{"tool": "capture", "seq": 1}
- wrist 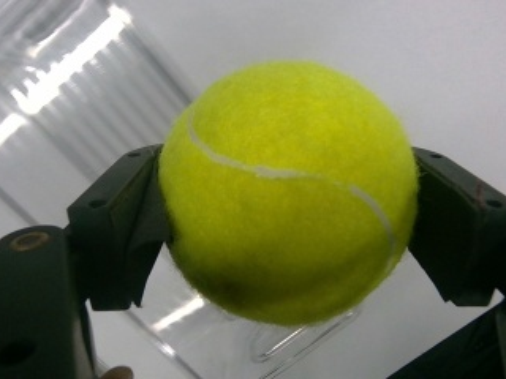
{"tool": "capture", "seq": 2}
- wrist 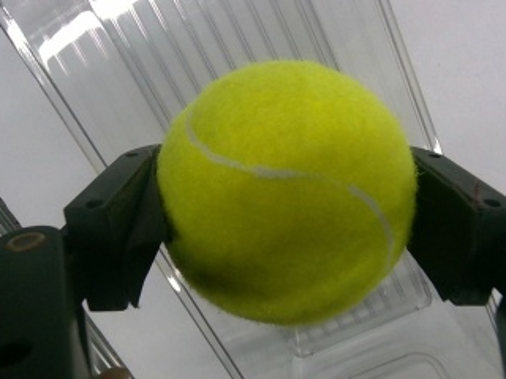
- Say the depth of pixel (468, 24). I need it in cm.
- 16.0 centimetres
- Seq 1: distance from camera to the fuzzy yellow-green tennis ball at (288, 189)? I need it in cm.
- 6.3 centimetres
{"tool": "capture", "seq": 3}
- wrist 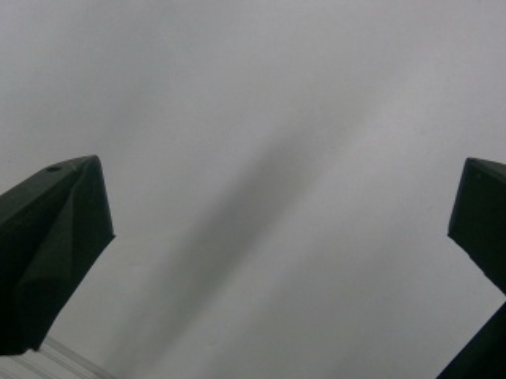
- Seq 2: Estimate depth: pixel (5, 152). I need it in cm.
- 18.2 centimetres
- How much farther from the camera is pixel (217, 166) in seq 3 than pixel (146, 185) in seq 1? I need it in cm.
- 7.6 centimetres
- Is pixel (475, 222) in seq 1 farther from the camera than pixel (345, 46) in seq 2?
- No
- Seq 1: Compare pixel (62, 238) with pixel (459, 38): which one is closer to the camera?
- Pixel (62, 238)
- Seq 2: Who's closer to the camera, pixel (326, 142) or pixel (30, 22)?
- Pixel (326, 142)
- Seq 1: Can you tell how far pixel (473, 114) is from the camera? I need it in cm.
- 22.8 centimetres
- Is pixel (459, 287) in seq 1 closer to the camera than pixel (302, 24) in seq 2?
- Yes
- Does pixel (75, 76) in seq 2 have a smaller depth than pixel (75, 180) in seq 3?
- No
